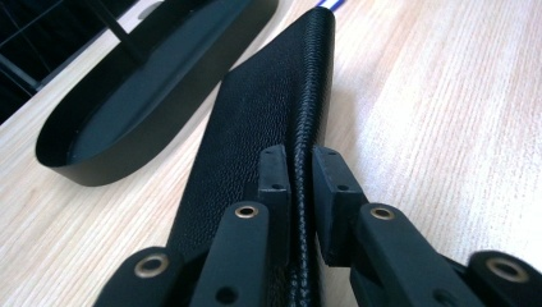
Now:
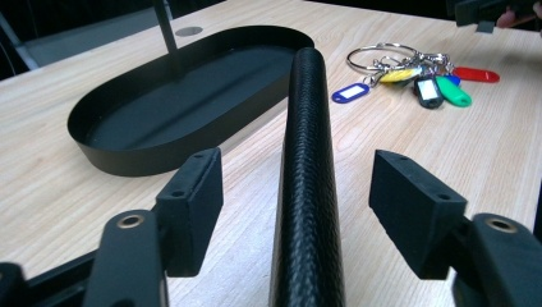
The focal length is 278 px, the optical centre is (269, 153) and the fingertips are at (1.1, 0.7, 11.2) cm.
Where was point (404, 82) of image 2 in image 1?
out of view
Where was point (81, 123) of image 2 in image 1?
[53, 145]
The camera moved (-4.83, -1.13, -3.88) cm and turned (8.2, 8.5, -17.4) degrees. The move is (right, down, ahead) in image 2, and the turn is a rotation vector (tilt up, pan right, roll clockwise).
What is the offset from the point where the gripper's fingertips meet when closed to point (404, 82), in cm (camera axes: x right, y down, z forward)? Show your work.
Same point in image 1: out of view, so can't triangulate
Depth by eye ≈ 31.6 cm
Right of the camera ≈ 15.5 cm
Down from the camera ≈ -8.1 cm
Offset = (right, down, depth) − fingertips = (15.5, -8.1, 31.6) − (1.1, 0.7, 11.2) = (14.4, -8.8, 20.4) cm
Is that point where the fingertips would close? no
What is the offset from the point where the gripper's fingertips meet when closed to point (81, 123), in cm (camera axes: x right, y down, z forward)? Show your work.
Same point in image 1: (53, 145)
Lens distortion: small
Without the rotation = (53, 145) rotated by (-8.2, -8.5, 17.4) degrees = (-10, 107)
Shift in x = -10 − 81 = -91 px
Pixels from centre = -10 − 269 = -279 px
Depth = (focal length × move right − pixels from centre × move ahead) ÷ shift = (278 × (-4.83) − (-279) × (-3.88)) ÷ (-91) = (-1342.74 − 1082.52) ÷ (-91) = -2425.26 ÷ (-91) = 26.7 cm
Right of the camera ≈ -18.4 cm
Down from the camera ≈ -2.9 cm
Offset = (right, down, depth) − fingertips = (-18.4, -2.9, 26.7) − (1.1, 0.7, 11.2) = (-19.5, -3.6, 15.5) cm
Is that point where the fingertips would close? no
